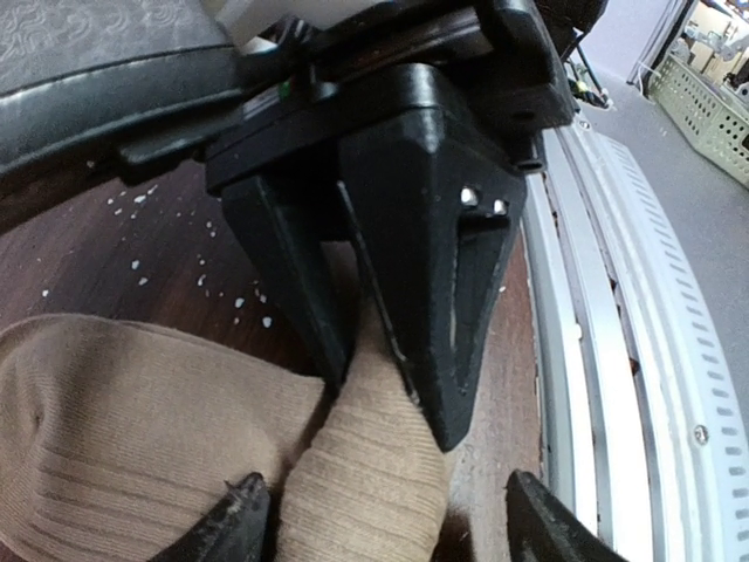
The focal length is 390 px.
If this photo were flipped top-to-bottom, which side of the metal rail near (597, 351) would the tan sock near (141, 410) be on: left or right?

left

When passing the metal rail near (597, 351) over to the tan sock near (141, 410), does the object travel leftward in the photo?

yes

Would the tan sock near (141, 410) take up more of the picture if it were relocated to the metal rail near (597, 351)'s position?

no

